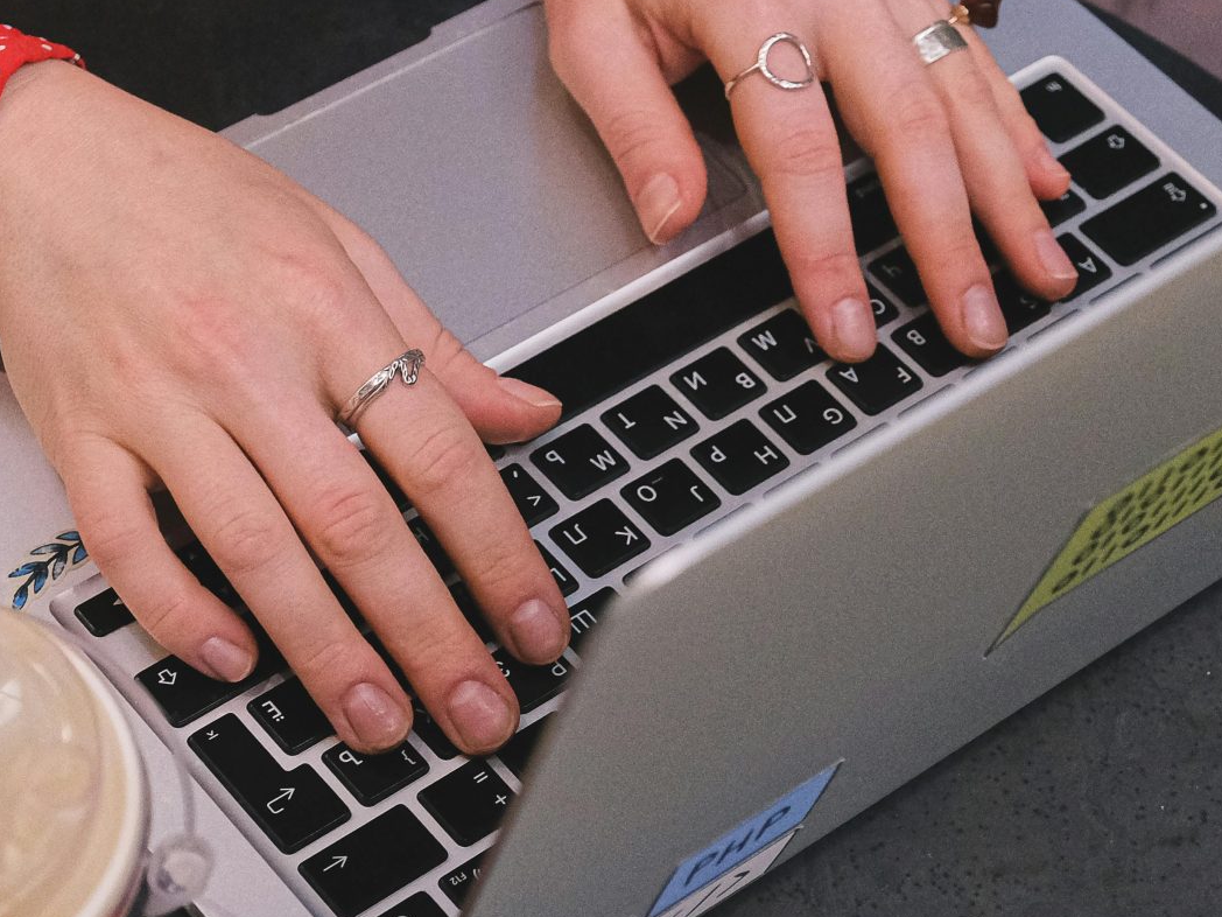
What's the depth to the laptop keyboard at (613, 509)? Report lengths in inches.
Around 24.1 inches.
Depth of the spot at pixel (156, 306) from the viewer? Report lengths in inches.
Estimated at 23.4 inches.
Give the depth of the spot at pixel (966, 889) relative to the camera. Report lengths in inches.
Somewhere near 23.7 inches.
